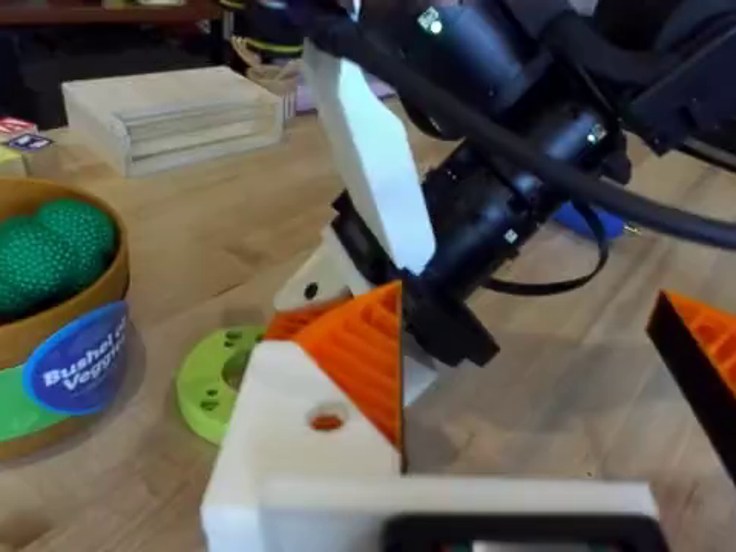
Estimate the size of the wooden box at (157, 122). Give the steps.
Real size: about 20.5 cm
Endpoints: (76, 131), (281, 110)
Apparent size = sqrt((281 - 76)^2 + (131 - 110)^2) = 206 px
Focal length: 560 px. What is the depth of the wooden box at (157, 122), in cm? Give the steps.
Distance = focal length * real size / apparent size = 560 * 20.5 / 206 = 55.7 cm
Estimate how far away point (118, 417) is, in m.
0.322
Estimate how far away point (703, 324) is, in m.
0.151
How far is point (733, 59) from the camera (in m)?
0.221
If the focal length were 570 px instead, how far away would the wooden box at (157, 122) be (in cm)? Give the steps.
Distance = focal length * real size / apparent size = 570 * 20.5 / 206 = 56.7 cm
